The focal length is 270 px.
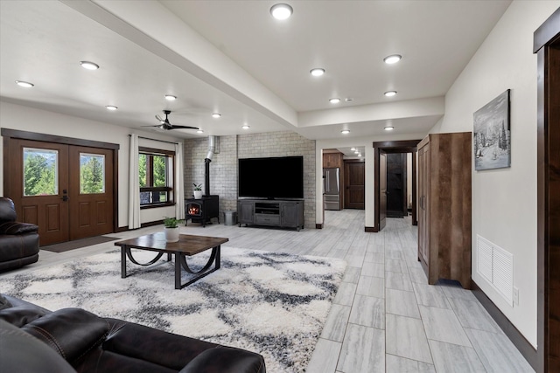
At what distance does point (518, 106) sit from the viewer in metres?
1.95

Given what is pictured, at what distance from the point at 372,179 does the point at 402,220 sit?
261cm

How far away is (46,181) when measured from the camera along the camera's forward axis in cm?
504

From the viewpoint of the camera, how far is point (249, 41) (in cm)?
261

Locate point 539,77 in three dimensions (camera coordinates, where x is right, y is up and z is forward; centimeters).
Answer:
(160, 67, 163)

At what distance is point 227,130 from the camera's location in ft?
22.6

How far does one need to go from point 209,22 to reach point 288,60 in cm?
101

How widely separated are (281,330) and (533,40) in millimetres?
2702

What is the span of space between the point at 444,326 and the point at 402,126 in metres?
4.00

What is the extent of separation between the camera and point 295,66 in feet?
10.4

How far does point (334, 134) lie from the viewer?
20.0 feet

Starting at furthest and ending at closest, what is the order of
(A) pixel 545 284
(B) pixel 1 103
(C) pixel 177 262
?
(B) pixel 1 103 → (C) pixel 177 262 → (A) pixel 545 284

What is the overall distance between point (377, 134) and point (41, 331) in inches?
248

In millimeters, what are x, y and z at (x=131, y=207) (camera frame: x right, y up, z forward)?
(-3609, -511, 6449)

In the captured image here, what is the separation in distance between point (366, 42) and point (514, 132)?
1515 millimetres

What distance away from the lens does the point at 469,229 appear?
2916 mm

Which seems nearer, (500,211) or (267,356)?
(267,356)

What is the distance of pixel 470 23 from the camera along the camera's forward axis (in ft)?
7.61

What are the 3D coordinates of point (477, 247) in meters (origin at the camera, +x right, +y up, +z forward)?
(2.04, -0.63, 2.74)

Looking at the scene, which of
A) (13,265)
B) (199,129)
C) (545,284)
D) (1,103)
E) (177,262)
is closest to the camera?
(545,284)

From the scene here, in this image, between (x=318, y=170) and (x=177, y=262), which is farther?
(x=318, y=170)

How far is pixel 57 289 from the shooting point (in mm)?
2857

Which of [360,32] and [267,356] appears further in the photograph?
[360,32]
